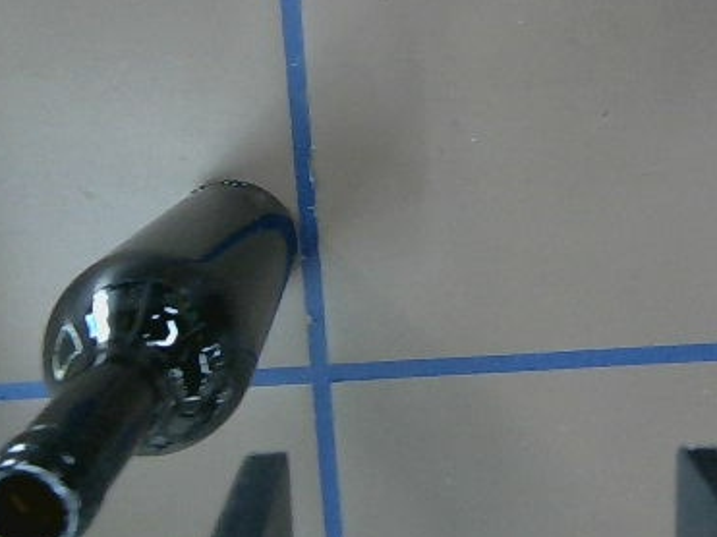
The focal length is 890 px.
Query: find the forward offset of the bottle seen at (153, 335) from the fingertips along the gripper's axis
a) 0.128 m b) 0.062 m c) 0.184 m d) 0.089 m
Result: a
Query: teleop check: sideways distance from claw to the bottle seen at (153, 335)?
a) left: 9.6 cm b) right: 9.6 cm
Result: a
